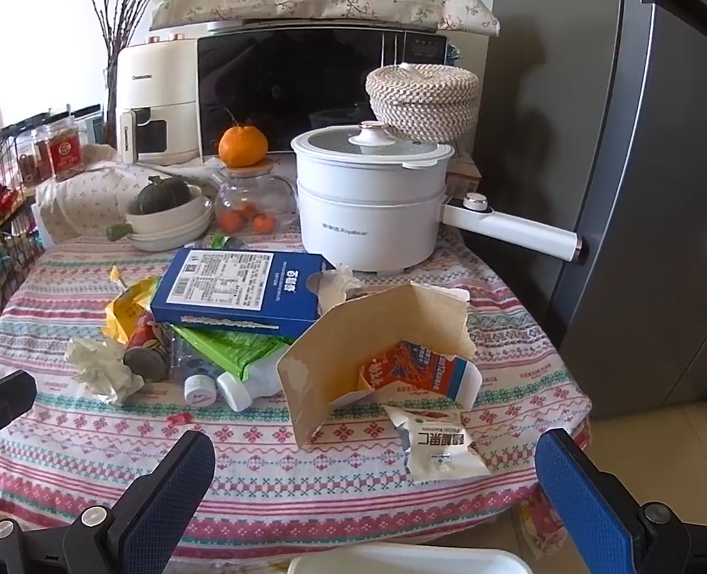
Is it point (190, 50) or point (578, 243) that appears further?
point (190, 50)

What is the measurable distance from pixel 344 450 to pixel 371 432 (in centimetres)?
3.1

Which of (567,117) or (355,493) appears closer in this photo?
(355,493)

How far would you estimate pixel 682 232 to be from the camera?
16.29 inches

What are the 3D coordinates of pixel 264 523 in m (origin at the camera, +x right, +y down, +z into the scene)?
(-0.073, 0.184, 0.257)

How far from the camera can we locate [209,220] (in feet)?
2.155

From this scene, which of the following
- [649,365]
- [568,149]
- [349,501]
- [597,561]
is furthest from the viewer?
[649,365]

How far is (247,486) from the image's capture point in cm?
28.3

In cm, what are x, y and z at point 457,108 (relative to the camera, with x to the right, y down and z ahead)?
(14.2, -25.4, 48.7)

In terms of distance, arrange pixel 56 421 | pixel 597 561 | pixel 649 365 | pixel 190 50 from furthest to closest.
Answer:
pixel 190 50 → pixel 649 365 → pixel 56 421 → pixel 597 561

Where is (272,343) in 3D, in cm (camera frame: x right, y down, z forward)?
(-7.5, 5.1, 35.1)

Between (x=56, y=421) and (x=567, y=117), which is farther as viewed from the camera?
(x=567, y=117)

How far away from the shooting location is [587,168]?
0.457 m

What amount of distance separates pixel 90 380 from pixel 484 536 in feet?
1.955

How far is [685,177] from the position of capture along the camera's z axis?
0.367 m

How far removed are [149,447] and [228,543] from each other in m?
0.120

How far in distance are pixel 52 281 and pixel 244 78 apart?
0.490m

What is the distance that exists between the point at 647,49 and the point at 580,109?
0.173 metres

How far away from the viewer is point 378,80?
0.494 meters

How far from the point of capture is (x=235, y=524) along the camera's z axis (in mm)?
254

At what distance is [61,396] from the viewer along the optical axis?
335mm

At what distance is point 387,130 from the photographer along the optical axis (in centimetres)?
53.1

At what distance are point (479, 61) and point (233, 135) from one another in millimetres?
662
